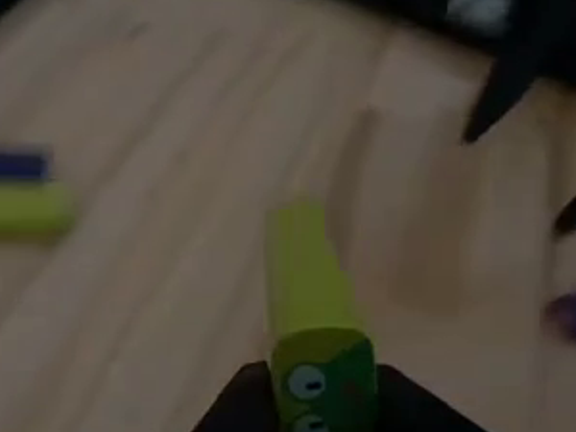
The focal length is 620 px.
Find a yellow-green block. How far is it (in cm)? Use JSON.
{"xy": [317, 325], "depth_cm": 9.1}
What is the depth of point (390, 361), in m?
0.317
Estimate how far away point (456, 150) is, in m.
0.422
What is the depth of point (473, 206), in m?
0.394
